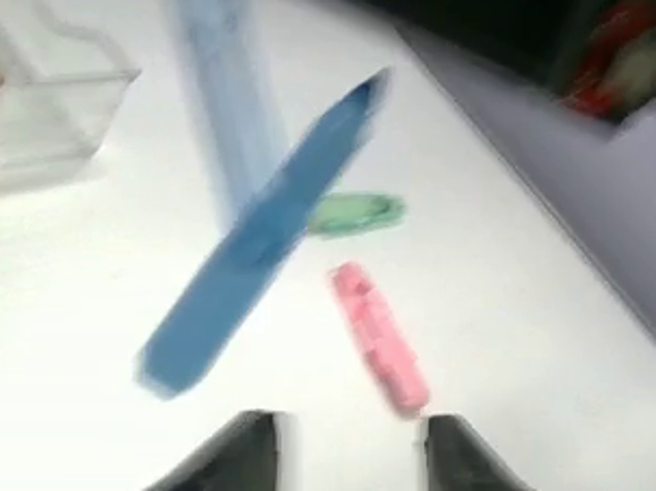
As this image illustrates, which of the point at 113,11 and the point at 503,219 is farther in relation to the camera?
the point at 503,219

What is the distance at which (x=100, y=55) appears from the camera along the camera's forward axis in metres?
0.49

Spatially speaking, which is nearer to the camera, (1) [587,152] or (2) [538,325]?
(2) [538,325]

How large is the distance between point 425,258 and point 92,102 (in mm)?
260

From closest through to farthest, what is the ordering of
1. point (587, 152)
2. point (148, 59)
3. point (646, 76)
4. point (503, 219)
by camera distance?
point (646, 76)
point (148, 59)
point (503, 219)
point (587, 152)

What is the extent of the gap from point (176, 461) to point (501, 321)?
298 mm

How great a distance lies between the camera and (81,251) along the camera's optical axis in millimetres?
464

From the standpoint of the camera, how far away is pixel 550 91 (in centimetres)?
14.3

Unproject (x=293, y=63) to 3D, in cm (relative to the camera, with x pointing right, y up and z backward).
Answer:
(-2.7, 14.7, -71.6)

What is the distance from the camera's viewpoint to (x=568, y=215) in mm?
824

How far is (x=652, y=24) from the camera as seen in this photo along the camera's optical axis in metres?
0.14

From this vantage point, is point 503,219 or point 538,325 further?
point 503,219

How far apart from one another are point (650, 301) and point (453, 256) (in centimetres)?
25.1

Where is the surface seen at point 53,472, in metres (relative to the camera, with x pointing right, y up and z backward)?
(-0.120, -0.099, -0.368)

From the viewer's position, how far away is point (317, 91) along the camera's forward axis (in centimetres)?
70.5

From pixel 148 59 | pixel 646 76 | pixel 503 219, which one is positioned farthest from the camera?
pixel 503 219

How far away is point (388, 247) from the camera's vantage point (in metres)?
0.61

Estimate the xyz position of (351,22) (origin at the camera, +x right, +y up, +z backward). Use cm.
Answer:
(2.4, 20.8, -82.5)

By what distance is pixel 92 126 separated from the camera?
0.50 meters

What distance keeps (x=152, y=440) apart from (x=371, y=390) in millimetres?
146

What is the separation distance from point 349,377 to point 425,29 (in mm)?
368

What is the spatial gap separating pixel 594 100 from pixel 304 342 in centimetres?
36.6

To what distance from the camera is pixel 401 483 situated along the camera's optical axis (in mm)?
461
